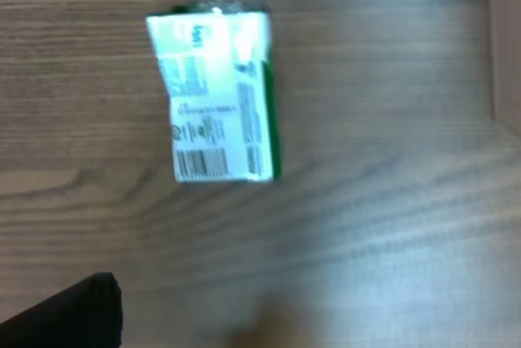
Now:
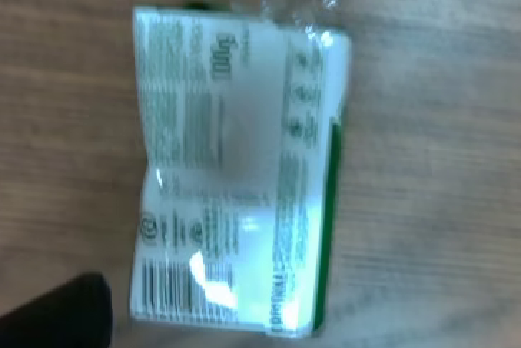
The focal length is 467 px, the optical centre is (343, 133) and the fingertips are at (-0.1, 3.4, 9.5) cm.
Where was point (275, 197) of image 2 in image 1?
[239, 106]
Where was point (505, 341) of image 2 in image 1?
[401, 179]
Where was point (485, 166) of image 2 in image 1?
[369, 75]
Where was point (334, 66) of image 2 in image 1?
[258, 31]
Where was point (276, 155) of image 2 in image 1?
[235, 84]
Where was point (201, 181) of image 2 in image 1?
[198, 103]
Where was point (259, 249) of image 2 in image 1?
[236, 135]
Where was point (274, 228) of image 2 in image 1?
[241, 123]
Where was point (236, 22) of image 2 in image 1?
[201, 16]
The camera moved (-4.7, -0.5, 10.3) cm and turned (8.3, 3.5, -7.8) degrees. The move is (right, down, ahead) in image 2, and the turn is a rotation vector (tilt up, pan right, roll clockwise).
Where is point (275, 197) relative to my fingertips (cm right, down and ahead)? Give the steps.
Same point in image 1: (239, 106)
Lens distortion: small
Corrected for the turn = (239, 106) rotated by (-8.3, -3.5, 7.8) degrees = (209, 158)
Disparity in x = 209 - 275 = -66 px
Pixels from centre = 209 - 343 = -134 px
Depth = (focal length * move right - pixels from centre * move ahead) / disparity = (467 * (-4.7) - (-134) * 10.3) / (-66) = (-2194.9 - (-1380.2)) / (-66) = -814.7 / (-66) = 12.3 cm
Right of the camera = (x - centre x) * depth / focal length = (275 - 343) * 12.3 / 467 = -1.8 cm
Down from the camera = (y - centre y) * depth / focal length = (197 - 133) * 12.3 / 467 = 1.7 cm
Offset = (right, down, depth) - fingertips = (-1.8, 1.7, 12.3) - (-0.1, 3.4, 9.5) = (-1.7, -1.7, 2.8) cm
Between the fingers? no
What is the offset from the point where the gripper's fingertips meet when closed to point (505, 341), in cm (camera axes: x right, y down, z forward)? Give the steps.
Same point in image 1: (401, 179)
Lens distortion: small
Corrected for the turn = (401, 179) rotated by (-8.3, -3.5, 7.8) degrees = (362, 254)
Disparity in x = 362 - 505 = -143 px
Pixels from centre = 362 - 343 = 19 px
Depth = (focal length * move right - pixels from centre * move ahead) / disparity = (467 * (-4.7) - 19 * 10.3) / (-143) = (-2194.9 - 195.7) / (-143) = -2390.6 / (-143) = 16.7 cm
Right of the camera = (x - centre x) * depth / focal length = (505 - 343) * 16.7 / 467 = 5.8 cm
Down from the camera = (y - centre y) * depth / focal length = (341 - 133) * 16.7 / 467 = 7.4 cm
Offset = (right, down, depth) - fingertips = (5.8, 7.4, 16.7) - (-0.1, 3.4, 9.5) = (5.9, 4.0, 7.2) cm
Between the fingers? no
